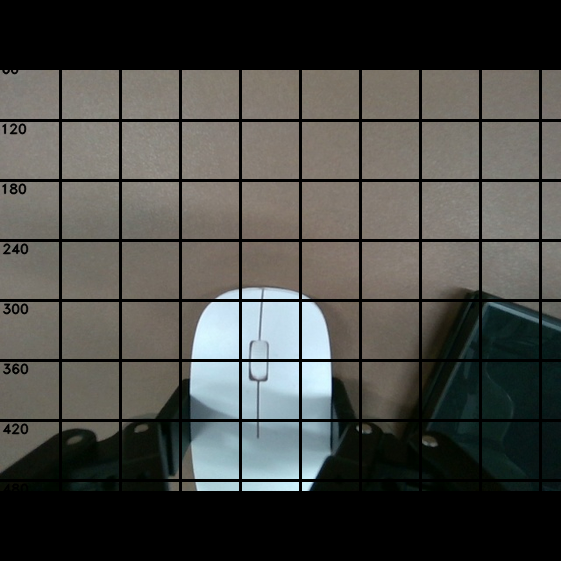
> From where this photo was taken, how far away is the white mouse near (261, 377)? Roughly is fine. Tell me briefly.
About 136 mm.
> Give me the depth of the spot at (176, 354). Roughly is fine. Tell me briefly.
153 mm, roughly.
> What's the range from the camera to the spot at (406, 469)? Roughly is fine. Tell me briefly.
Maybe 103 mm.
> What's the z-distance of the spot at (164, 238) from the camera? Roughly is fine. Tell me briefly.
146 mm or so.
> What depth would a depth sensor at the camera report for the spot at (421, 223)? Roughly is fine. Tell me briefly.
135 mm from the camera.
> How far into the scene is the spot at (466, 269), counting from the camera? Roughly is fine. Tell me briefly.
Roughly 135 mm.
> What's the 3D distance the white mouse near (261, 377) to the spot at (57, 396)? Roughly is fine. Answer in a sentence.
It comes to 104 mm.
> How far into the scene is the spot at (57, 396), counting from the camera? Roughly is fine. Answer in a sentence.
It's about 162 mm away.
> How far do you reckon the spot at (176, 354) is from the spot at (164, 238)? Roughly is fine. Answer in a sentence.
It's about 52 mm.
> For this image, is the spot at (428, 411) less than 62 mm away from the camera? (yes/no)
no
